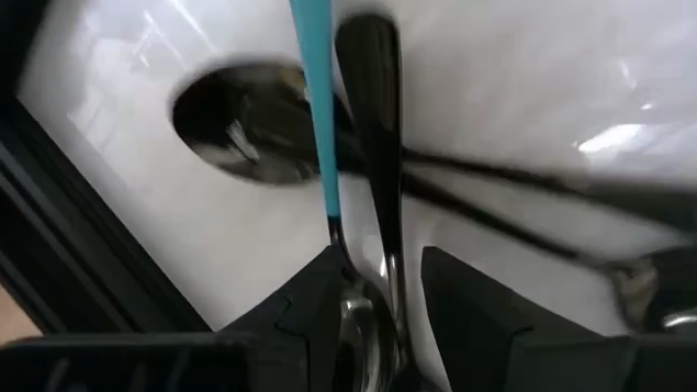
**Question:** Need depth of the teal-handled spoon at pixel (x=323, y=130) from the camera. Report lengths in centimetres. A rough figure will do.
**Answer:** 10cm.

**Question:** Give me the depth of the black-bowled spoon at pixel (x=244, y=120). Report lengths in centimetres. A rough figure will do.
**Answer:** Depth: 11cm.

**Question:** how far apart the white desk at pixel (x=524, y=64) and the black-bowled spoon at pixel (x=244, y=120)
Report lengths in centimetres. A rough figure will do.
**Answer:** Around 8cm, point to point.

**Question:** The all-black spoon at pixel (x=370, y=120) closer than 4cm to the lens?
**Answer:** no

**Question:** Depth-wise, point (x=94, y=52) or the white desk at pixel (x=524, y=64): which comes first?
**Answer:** The white desk at pixel (x=524, y=64) is nearer the lens.

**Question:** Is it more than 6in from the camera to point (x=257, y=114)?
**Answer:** no

